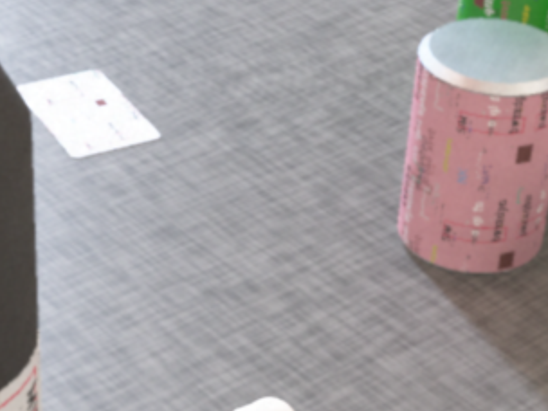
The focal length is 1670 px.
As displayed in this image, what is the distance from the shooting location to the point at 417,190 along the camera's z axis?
0.83 meters

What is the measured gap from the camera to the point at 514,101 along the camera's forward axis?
30.89 inches

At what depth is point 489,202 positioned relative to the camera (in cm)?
81.5

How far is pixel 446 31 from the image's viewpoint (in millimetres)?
825

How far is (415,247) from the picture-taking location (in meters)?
0.85

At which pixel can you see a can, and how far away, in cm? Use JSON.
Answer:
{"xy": [484, 145], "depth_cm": 79.8}

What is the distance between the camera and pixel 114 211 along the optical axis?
87.4 centimetres
